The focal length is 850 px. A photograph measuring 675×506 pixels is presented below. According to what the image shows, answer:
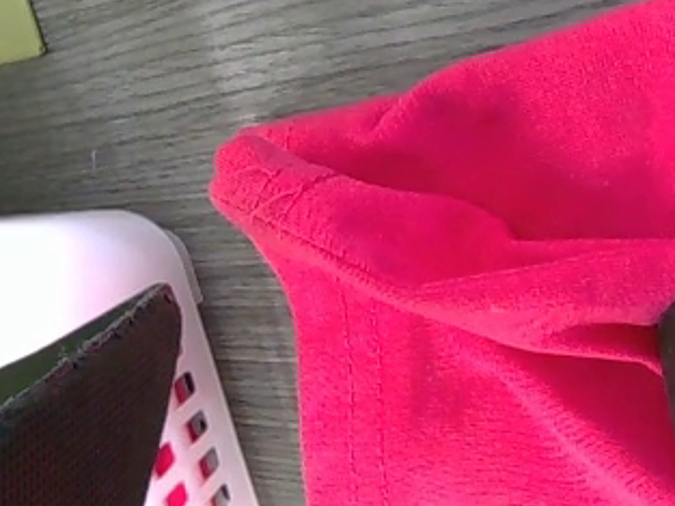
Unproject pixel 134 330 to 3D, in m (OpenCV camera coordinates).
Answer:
(-0.029, 0.011, 0.130)

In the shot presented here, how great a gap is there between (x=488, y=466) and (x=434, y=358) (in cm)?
2.4

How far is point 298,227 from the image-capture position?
15.8 centimetres

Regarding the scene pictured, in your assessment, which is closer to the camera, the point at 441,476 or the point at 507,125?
the point at 507,125

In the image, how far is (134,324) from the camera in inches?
5.16

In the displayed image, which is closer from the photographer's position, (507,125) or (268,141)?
(507,125)

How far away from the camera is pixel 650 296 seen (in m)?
0.134

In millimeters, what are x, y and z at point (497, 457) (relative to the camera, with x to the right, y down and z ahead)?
(32, 40, 167)

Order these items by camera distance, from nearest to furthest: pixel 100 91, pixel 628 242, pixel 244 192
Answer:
pixel 628 242 < pixel 244 192 < pixel 100 91

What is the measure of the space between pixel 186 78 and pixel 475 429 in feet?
0.337

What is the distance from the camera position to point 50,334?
0.567 ft

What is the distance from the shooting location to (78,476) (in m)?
0.111

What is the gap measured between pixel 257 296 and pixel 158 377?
73 millimetres

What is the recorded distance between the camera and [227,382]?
0.763 feet

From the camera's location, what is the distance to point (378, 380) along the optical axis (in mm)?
182

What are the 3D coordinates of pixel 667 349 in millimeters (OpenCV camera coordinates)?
(56, 17, 139)

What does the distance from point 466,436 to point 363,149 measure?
61 millimetres

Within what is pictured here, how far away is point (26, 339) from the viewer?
0.553 ft

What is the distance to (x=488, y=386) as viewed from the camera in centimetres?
16.6

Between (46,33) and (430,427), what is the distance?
13.9 cm

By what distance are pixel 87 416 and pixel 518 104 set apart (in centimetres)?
8.5

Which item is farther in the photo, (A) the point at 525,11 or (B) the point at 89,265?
(B) the point at 89,265

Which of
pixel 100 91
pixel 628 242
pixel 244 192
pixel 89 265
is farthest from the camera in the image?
pixel 100 91
